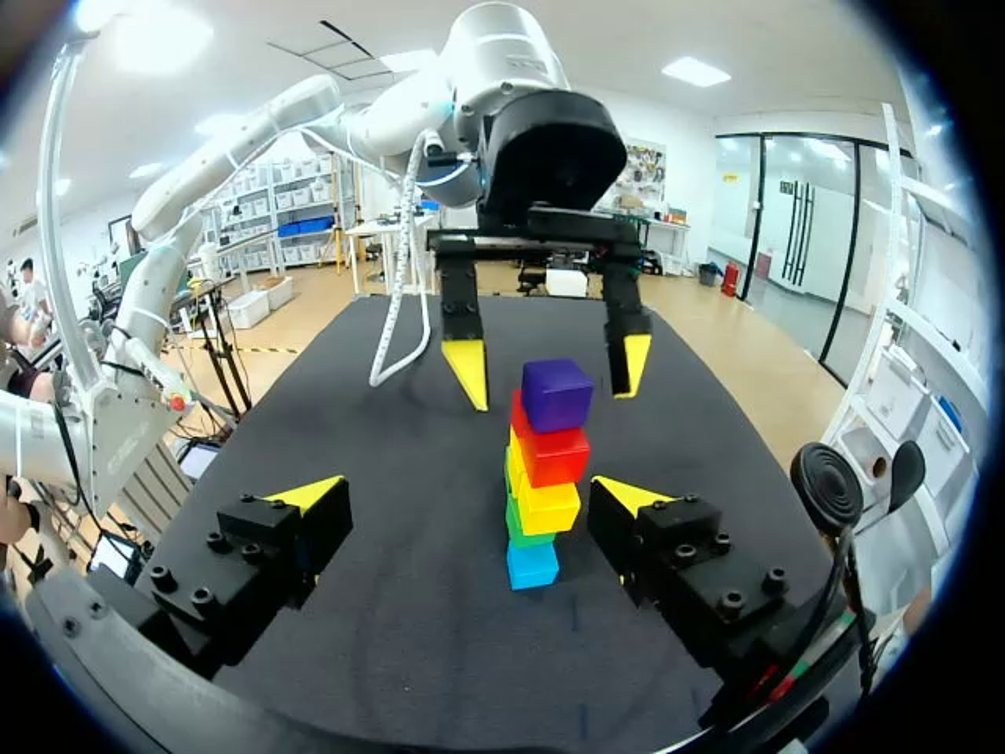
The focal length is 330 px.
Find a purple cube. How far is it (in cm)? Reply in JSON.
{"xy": [556, 391], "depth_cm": 16.4}
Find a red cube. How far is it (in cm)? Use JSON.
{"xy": [556, 456], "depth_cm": 17.0}
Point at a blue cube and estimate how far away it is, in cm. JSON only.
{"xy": [531, 564], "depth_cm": 19.4}
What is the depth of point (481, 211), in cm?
18.7
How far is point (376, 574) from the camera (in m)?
0.206
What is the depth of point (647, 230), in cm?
388.1
